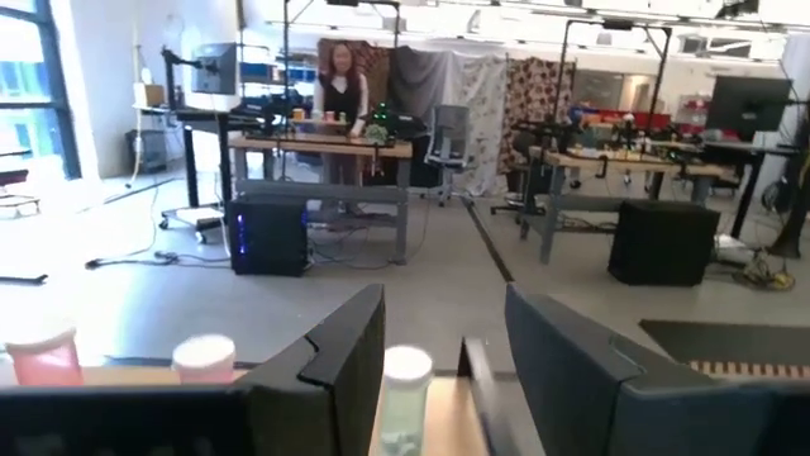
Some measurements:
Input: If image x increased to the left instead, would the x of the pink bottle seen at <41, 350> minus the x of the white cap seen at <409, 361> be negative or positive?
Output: Positive.
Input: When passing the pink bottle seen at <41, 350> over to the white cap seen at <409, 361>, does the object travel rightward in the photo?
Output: Yes.
